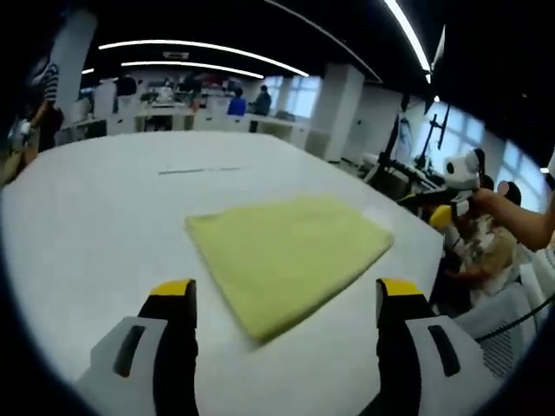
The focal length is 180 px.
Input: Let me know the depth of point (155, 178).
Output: 35.6 cm
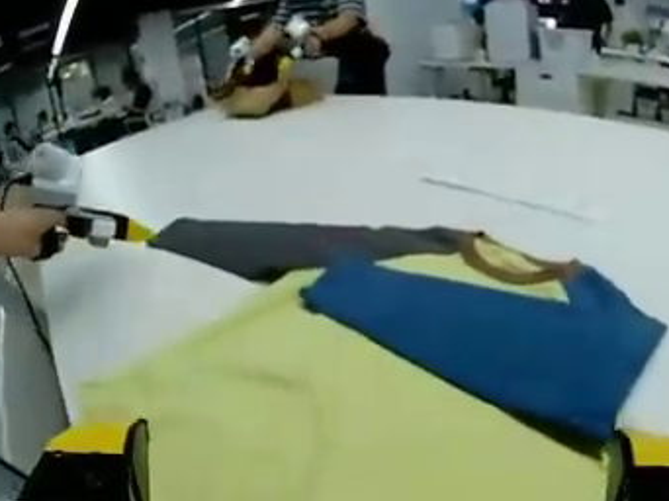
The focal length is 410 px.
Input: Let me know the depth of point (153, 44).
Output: 462.3 cm
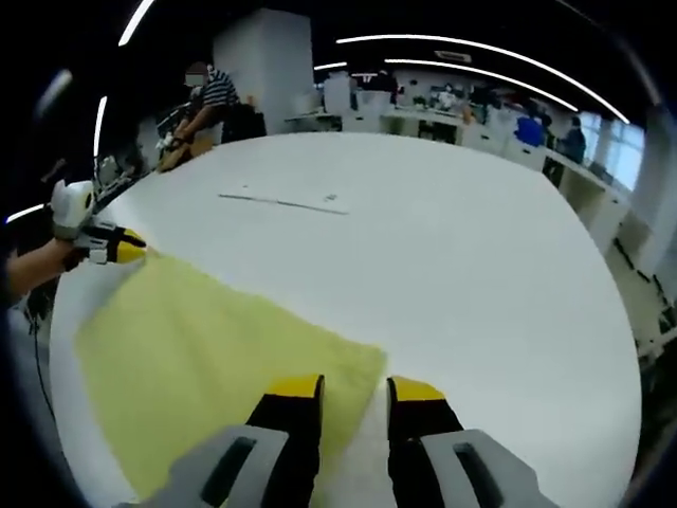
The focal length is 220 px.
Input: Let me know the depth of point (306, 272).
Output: 20.8 cm
